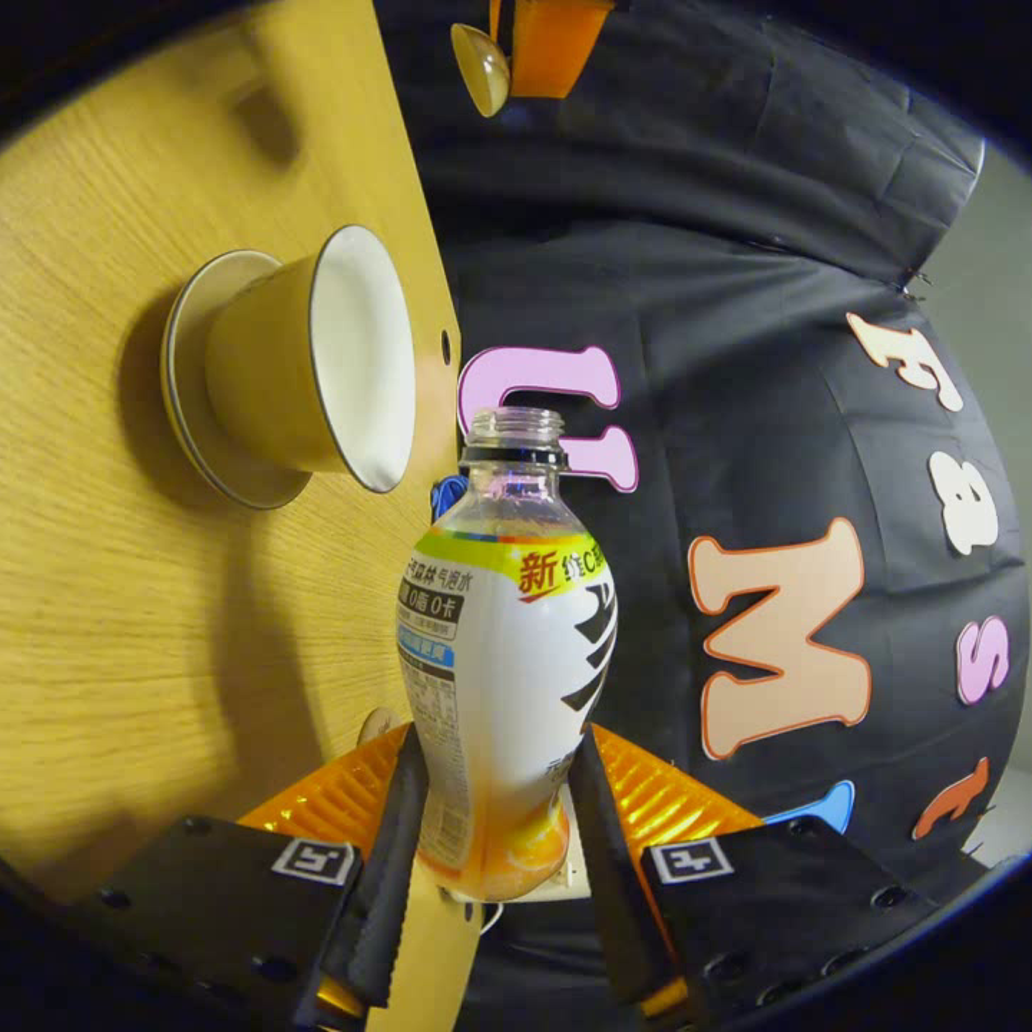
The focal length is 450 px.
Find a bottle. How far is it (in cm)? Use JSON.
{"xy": [506, 614], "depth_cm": 8.9}
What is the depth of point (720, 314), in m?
0.748
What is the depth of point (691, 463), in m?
0.649
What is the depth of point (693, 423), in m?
0.671
